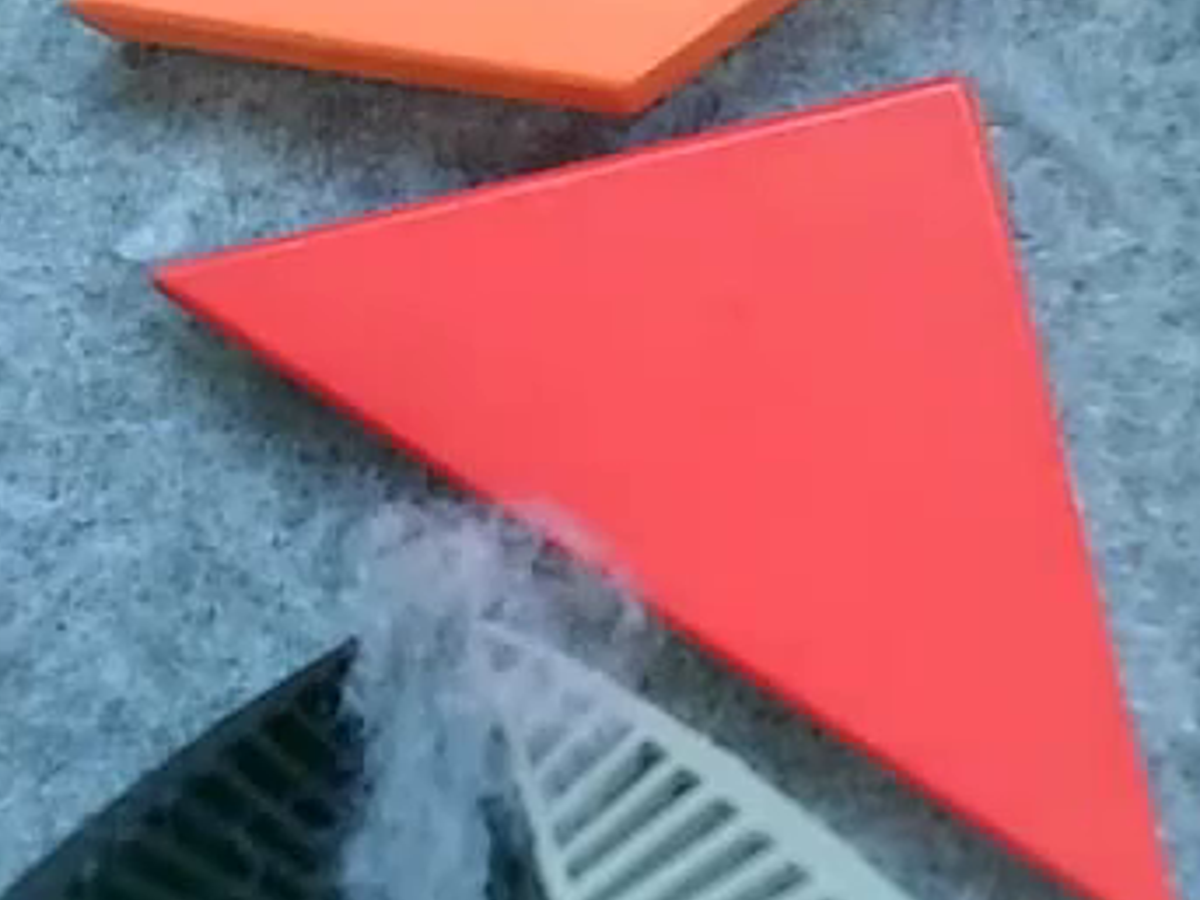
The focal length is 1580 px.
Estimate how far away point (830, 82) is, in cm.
13.1
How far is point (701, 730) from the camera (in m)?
0.13
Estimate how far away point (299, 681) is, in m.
0.12
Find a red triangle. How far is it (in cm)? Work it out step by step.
Position in the image: (736, 355)
Opposite edges: (662, 610), (978, 127)
Apparent size = √((978 − 662)² + (610 − 127)²) = 577 px
Physical size ≈ 4.4 cm
Depth = focal length × physical size / apparent size = 1580 × 4.4 / 577 = 12.0 cm
